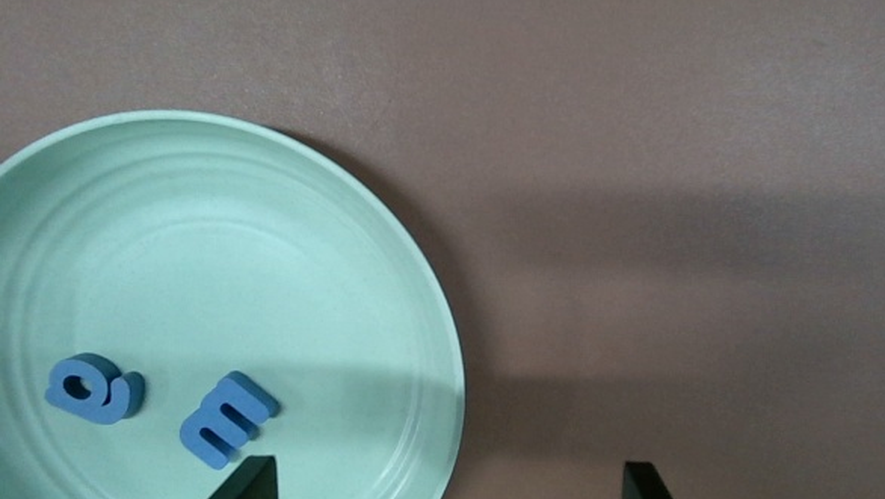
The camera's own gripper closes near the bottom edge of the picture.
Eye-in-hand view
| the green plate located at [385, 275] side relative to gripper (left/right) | left |
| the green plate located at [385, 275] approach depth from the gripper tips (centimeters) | 6.3 |
